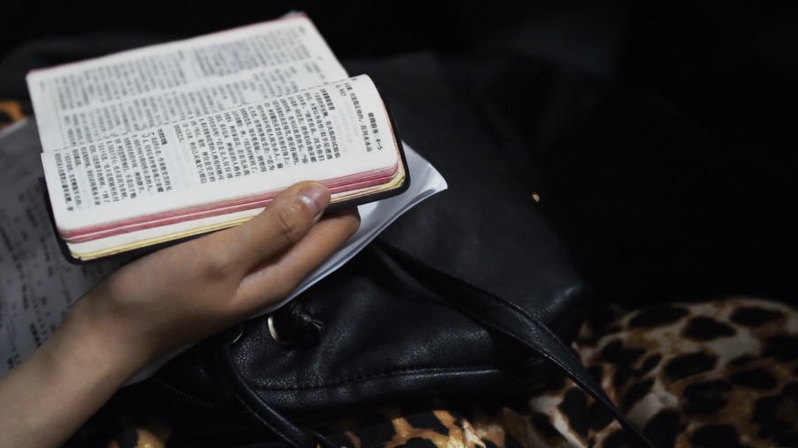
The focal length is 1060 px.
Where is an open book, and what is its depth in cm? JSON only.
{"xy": [207, 136], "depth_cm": 44.2}
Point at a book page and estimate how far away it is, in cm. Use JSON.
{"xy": [222, 159], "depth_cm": 43.7}
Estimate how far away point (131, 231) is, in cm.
42.5
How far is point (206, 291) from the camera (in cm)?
42.7
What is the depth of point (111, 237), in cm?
42.2
